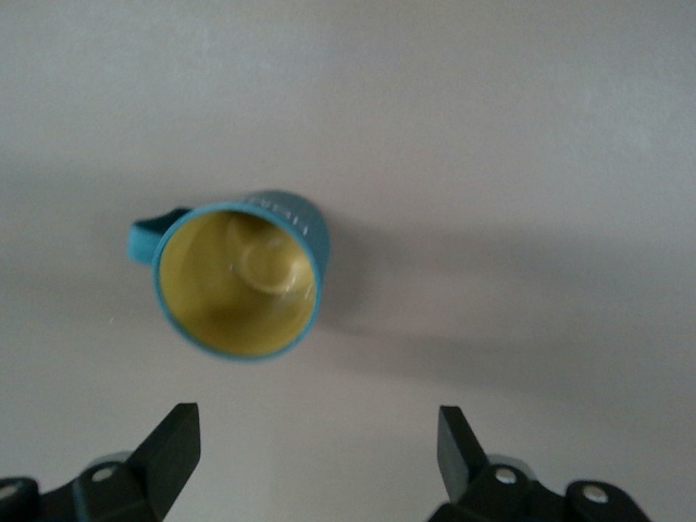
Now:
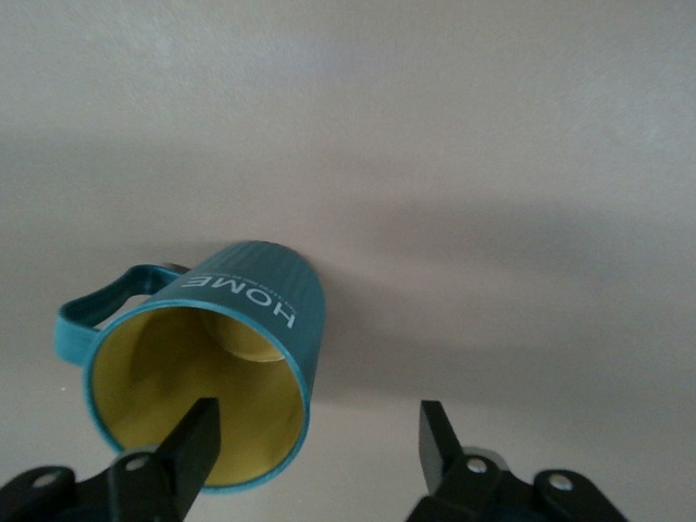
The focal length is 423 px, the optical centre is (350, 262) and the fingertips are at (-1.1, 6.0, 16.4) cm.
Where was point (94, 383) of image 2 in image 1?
[160, 275]
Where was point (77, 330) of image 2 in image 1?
[148, 233]
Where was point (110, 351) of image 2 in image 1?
[173, 248]
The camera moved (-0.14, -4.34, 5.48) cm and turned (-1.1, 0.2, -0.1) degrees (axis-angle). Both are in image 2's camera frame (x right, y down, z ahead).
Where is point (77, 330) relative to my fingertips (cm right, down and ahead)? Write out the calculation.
Same point in image 1: (148, 233)
Lens distortion: small
Corrected for the turn = (148, 233) rotated by (1.1, -0.2, 0.1) degrees = (146, 224)
Shift in y = 224 - 330 = -106 px
Pixels from centre = 224 - 262 = -38 px
Depth = (focal length * move down - pixels from centre * move ahead) / shift = (423 * (-4.34) - (-38) * 5.48) / (-106) = (-1835.82 - (-208.24)) / (-106) = -1627.58 / (-106) = 15.4 cm
Right of the camera: about -10.1 cm
Down from the camera: about 2.5 cm
Offset = (right, down, depth) - fingertips = (-10.1, 2.5, 15.4) - (-1.1, 6.0, 16.4) = (-9.0, -3.5, -1.0) cm
If I closed now, would that point be between the fingertips? no
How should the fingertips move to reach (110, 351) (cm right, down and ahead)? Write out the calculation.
Same point in image 1: (173, 248)
Lens distortion: small
Corrected for the turn = (173, 248) rotated by (1.1, -0.2, 0.1) degrees = (171, 240)
Shift in y = 240 - 351 = -111 px
Pixels from centre = 240 - 262 = -22 px
Depth = (focal length * move down - pixels from centre * move ahead) / shift = (423 * (-4.34) - (-22) * 5.48) / (-111) = (-1835.82 - (-120.56)) / (-111) = -1715.26 / (-111) = 15.5 cm
Right of the camera = (x - centre x) * depth / focal length = (110 - 350) * 15.5 / 423 = -8.8 cm
Down from the camera = (y - centre y) * depth / focal length = (351 - 262) * 15.5 / 423 = 3.3 cm
Offset = (right, down, depth) - fingertips = (-8.8, 3.3, 15.5) - (-1.1, 6.0, 16.4) = (-7.7, -2.7, -0.9) cm
If I closed now, would that point be between the fingertips? no
